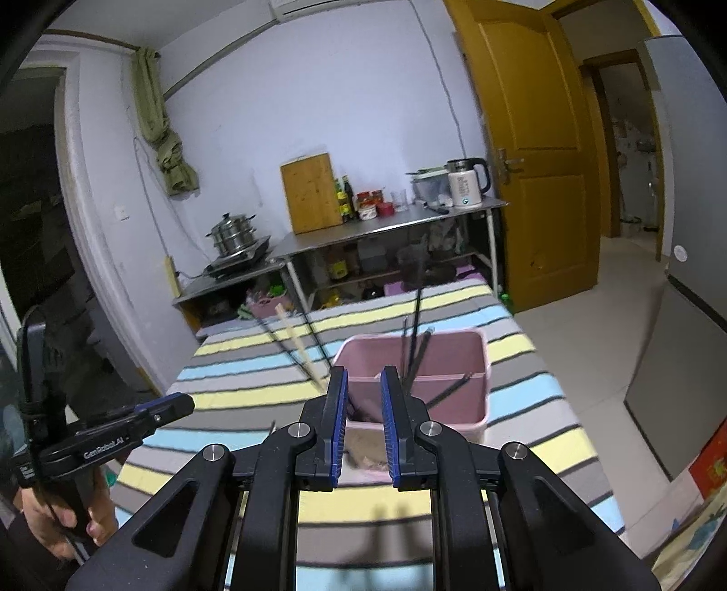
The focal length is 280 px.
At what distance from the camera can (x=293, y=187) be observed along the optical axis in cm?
153.2

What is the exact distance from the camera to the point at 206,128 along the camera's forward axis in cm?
133.9

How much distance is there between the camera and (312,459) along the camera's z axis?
0.227ft

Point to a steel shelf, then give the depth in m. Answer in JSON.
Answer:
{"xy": [390, 223], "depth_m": 1.297}

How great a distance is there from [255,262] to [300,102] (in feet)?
3.306

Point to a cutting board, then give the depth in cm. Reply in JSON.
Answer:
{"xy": [311, 193], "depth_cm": 152.9}

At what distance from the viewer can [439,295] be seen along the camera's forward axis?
2.024 ft

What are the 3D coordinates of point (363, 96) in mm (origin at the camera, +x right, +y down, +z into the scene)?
(13, -1222, 1316)

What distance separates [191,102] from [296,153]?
890mm

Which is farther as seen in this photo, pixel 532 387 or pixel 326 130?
pixel 326 130

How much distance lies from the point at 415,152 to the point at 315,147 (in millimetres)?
591

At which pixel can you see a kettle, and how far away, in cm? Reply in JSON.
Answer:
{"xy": [465, 188], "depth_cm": 114.4}

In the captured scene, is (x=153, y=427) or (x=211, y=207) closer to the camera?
(x=153, y=427)

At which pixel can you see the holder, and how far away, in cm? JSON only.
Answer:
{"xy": [454, 390], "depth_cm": 23.2}

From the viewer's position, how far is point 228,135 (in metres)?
1.383

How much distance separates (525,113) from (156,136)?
211.8 cm

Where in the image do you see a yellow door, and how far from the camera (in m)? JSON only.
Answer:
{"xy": [531, 150], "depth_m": 1.115}

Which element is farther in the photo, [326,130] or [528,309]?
[528,309]

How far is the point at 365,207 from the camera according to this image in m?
1.525

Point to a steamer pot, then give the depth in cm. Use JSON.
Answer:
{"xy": [234, 237], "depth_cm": 136.9}

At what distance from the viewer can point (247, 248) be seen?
137.3cm

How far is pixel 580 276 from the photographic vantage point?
4.783 ft

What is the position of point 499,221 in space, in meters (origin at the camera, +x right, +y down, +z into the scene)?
(0.762, -0.461, 1.366)
